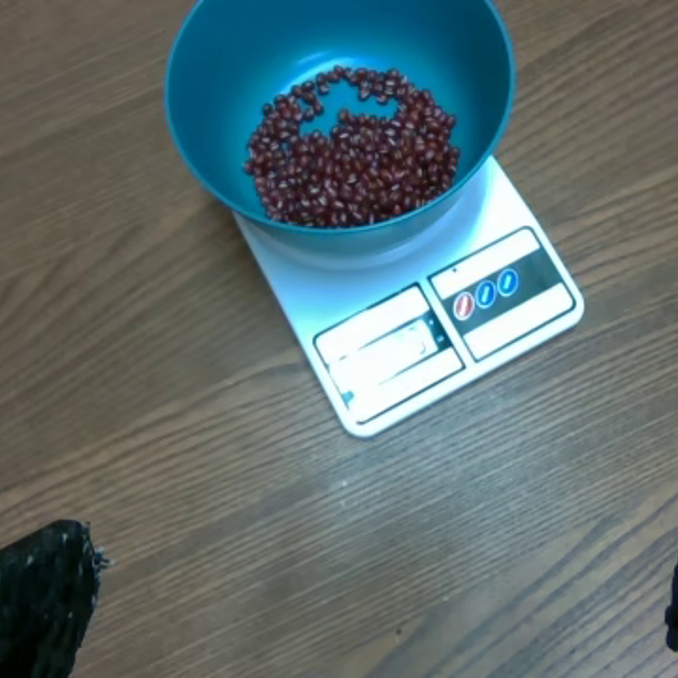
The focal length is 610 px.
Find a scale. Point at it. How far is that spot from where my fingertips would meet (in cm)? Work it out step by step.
Where the fingertips would meet: at (388, 556), depth ≈ 9.5 cm
Scale: at (415, 313), depth ≈ 34.4 cm
Forward = object depth - fingertip depth = 34.4 - 9.5 = 24.9 cm
Right of the fingertips ≈ 1.2 cm
Down from the fingertips ≈ -4.9 cm
Distance = √(forward² + right² + down²) = √(24.9² + 1.2² + (-4.9)²) = 25.4 cm
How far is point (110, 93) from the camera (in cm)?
41.9
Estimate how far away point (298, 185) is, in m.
0.339
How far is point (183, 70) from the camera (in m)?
0.299
